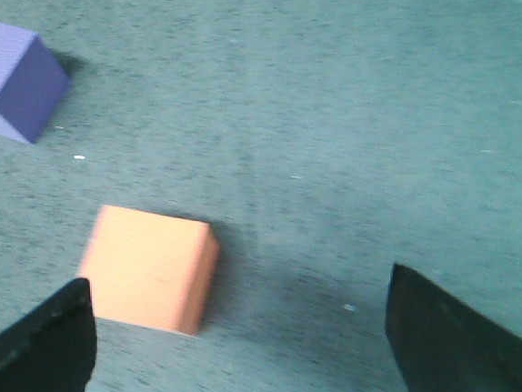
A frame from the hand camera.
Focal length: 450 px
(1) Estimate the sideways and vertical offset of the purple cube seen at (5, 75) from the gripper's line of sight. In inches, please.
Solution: left: 5.9 inches, then up: 1.3 inches
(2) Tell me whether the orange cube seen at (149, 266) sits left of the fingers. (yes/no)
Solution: yes
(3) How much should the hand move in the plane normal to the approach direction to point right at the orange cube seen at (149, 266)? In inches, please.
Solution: left: 1.9 inches, then down: 2.1 inches
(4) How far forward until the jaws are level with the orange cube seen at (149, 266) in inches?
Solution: 4.3 inches
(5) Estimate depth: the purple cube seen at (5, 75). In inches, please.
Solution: 11.3 inches
